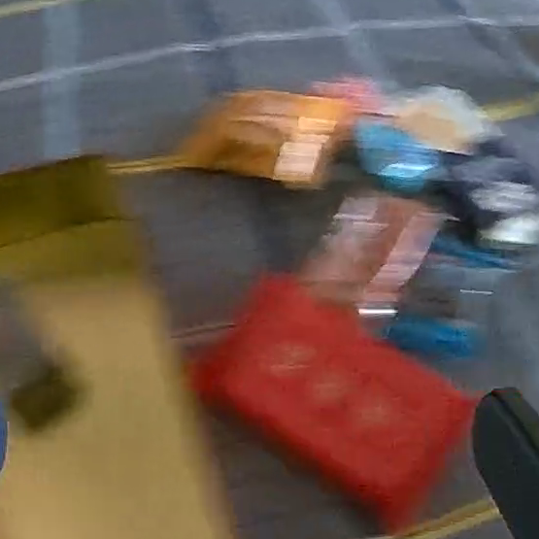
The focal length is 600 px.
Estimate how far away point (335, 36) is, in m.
0.412
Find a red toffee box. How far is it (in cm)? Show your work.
Location: (299, 371)
Edges: (293, 456), (376, 340)
Apparent size = √((376 − 293)² + (456 − 340)²) = 143 px
Physical size ≈ 5.8 cm
Distance from the camera = focal length × physical size ÷ apparent size = 600 × 5.8 ÷ 143 = 24.3 cm
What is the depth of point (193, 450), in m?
0.230
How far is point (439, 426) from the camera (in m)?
0.218
